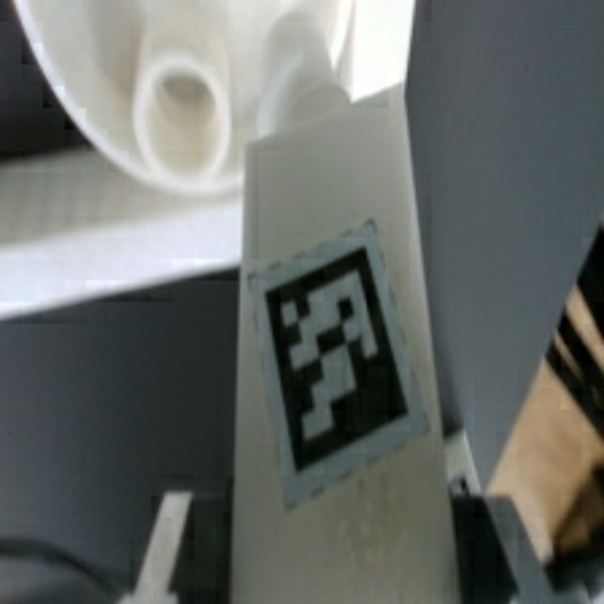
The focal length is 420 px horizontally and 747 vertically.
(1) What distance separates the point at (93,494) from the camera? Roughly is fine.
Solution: 0.27 meters.
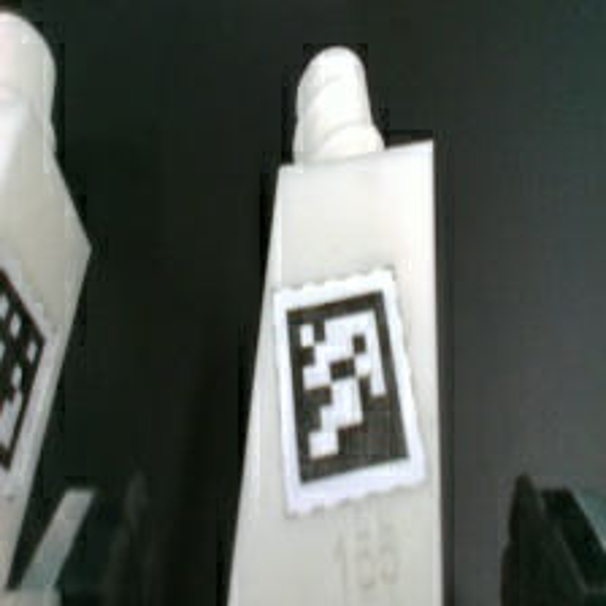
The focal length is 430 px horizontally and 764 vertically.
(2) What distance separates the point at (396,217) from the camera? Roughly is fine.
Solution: 0.09 meters.
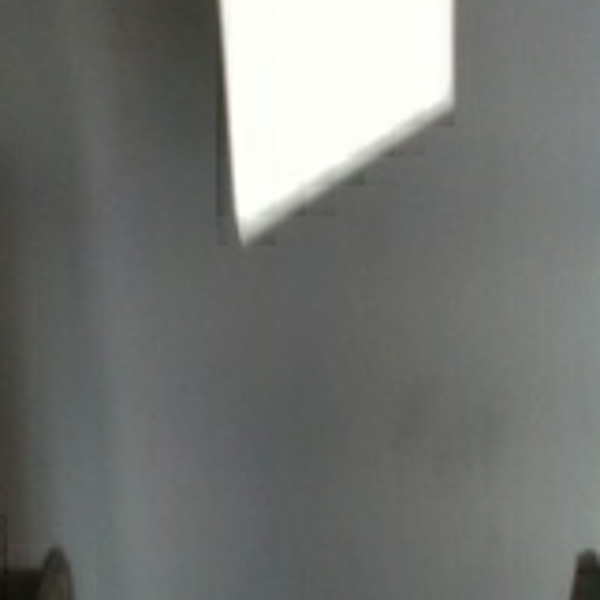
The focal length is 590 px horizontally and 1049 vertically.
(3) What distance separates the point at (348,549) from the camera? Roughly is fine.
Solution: 0.15 meters.
